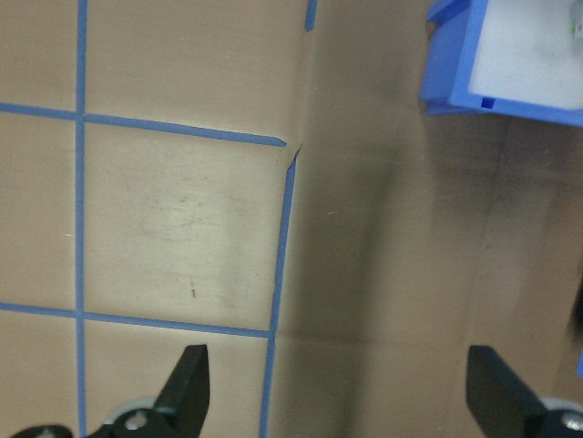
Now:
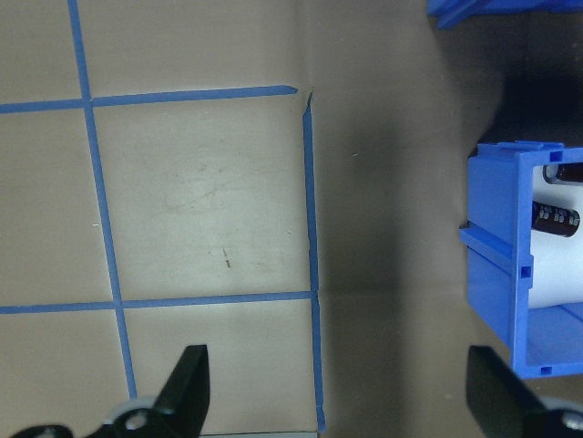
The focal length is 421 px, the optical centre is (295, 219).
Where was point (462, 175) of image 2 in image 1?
[426, 249]
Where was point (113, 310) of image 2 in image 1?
[73, 319]
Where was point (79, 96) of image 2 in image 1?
[73, 109]
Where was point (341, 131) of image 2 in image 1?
[321, 189]
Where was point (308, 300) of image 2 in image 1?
[265, 340]
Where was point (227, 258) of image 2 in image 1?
[193, 288]
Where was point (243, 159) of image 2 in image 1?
[224, 198]
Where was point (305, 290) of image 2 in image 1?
[264, 330]
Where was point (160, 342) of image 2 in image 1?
[114, 356]
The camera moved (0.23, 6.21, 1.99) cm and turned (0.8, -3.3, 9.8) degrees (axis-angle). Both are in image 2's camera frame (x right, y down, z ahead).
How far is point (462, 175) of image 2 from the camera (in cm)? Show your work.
In image 1: (426, 249)
Lens distortion: small
With the camera's turn undone = (426, 249) rotated by (-0.8, 3.3, -9.8) degrees = (457, 230)
Disparity in y = 230 - 175 = 55 px
Pixels from centre = 230 - 219 = 11 px
Depth = (focal length * move down - pixels from centre * move ahead) / disparity = (421 * 6.21 - 11 * 1.99) / 55 = (2614.41 - 21.89) / 55 = 2592.52 / 55 = 47.1 cm
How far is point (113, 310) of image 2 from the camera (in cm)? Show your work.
In image 1: (73, 319)
Lens distortion: small
With the camera's turn undone = (73, 319) rotated by (-0.8, 3.3, -9.8) degrees = (122, 356)
Disparity in y = 356 - 310 = 46 px
Pixels from centre = 356 - 219 = 137 px
Depth = (focal length * move down - pixels from centre * move ahead) / disparity = (421 * 6.21 - 137 * 1.99) / 46 = (2614.41 - 272.63) / 46 = 2341.78 / 46 = 50.9 cm
